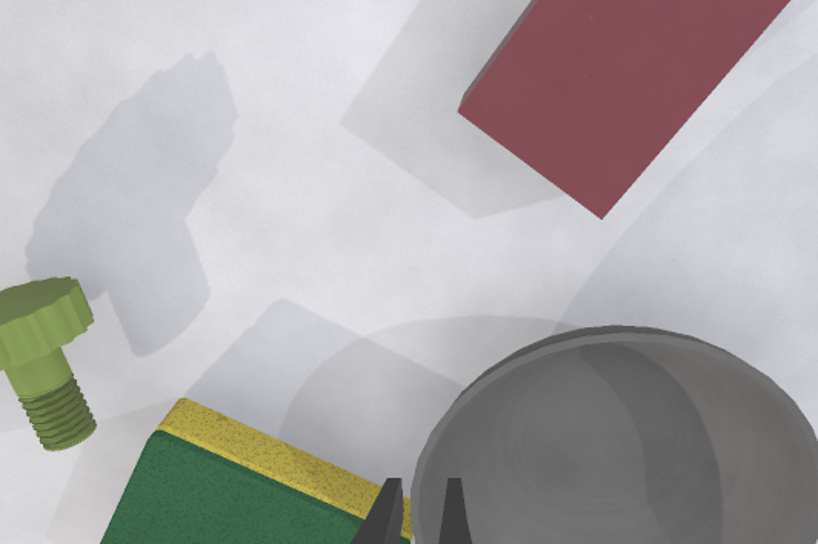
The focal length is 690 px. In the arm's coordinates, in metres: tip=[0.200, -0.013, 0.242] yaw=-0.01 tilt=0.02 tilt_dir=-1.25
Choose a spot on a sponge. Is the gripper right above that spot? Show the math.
Sponge: pixel (237, 517)
Spot straight below the gripper: (467, 229)
Offset right in the picture: about -0.094 m
Offset up in the picture: about -0.114 m
Picture right, in the arm's axes = (cos(yaw), sin(yaw)) = (cos(-0.01), sin(-0.01)) = (1.000, -0.010)
Picture up, in the arm's axes = (-sin(yaw), cos(yaw)) = (0.010, 1.000)
Move = offset right * picture right + offset up * picture up = -0.094 * (1.000, -0.010) + (-0.114) * (0.010, 1.000) = (-0.095, -0.113) m
New position = tip + move = (0.200, -0.013) + (-0.095, -0.113) = (0.105, -0.126) m
Length of the move = sqrt((-0.095)^2 + (-0.113)^2) = 0.148 m
Lined up (within 0.02 m)? 0.148 >= 0.02, so no
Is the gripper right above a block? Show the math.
Block: pixel (640, 29)
Spot straight below the gripper: (467, 229)
Offset right in the picture: about 0.054 m
Offset up in the picture: about 0.075 m
Picture right, in the arm's axes = (cos(yaw), sin(yaw)) = (cos(-0.01), sin(-0.01)) = (1.000, -0.010)
Picture up, in the arm's axes = (-sin(yaw), cos(yaw)) = (0.010, 1.000)
Move = offset right * picture right + offset up * picture up = 0.054 * (1.000, -0.010) + 0.075 * (0.010, 1.000) = (0.055, 0.074) m
New position = tip + move = (0.200, -0.013) + (0.055, 0.074) = (0.255, 0.061) m
Length of the move = sqrt(0.055^2 + 0.074^2) = 0.092 m
Lined up (within 0.02 m)? 0.092 >= 0.02, so no
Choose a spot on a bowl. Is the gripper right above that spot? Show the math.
Bowl: pixel (626, 481)
Spot straight below the gripper: (467, 229)
Offset right in the picture: about 0.068 m
Offset up in the picture: about -0.116 m
Picture right, in the arm's axes = (cos(yaw), sin(yaw)) = (cos(-0.01), sin(-0.01)) = (1.000, -0.010)
Picture up, in the arm's axes = (-sin(yaw), cos(yaw)) = (0.010, 1.000)
Move = offset right * picture right + offset up * picture up = 0.068 * (1.000, -0.010) + (-0.116) * (0.010, 1.000) = (0.067, -0.117) m
New position = tip + move = (0.200, -0.013) + (0.067, -0.117) = (0.267, -0.130) m
Length of the move = sqrt(0.067^2 + (-0.117)^2) = 0.135 m
Lined up (within 0.02 m)? 0.135 >= 0.02, so no
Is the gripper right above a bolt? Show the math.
Bolt: pixel (48, 378)
Spot straight below the gripper: (467, 229)
Offset right in the picture: about -0.156 m
Offset up in the picture: about -0.049 m
Picture right, in the arm's axes = (cos(yaw), sin(yaw)) = (cos(-0.01), sin(-0.01)) = (1.000, -0.010)
Picture up, in the arm's axes = (-sin(yaw), cos(yaw)) = (0.010, 1.000)
Move = offset right * picture right + offset up * picture up = -0.156 * (1.000, -0.010) + (-0.049) * (0.010, 1.000) = (-0.156, -0.047) m
New position = tip + move = (0.200, -0.013) + (-0.156, -0.047) = (0.044, -0.060) m
Length of the move = sqrt((-0.156)^2 + (-0.047)^2) = 0.163 m
Lined up (within 0.02 m)? 0.163 >= 0.02, so no
